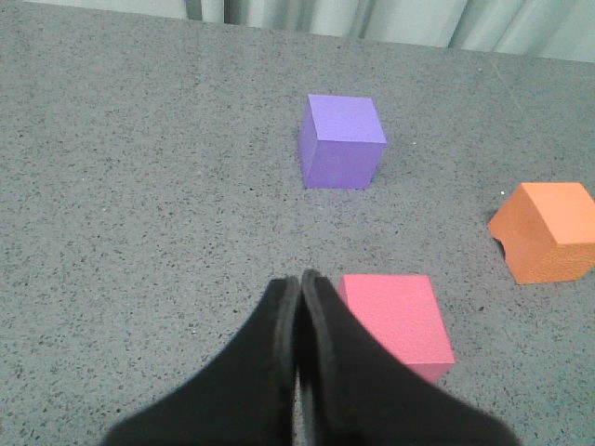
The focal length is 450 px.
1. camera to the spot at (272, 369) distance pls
approximately 7.4 centimeters
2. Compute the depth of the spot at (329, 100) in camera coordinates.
approximately 41.1 centimeters
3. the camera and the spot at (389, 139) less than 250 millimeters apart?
no
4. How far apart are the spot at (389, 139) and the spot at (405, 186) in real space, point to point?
approximately 6.6 centimeters
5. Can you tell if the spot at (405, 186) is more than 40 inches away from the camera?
no
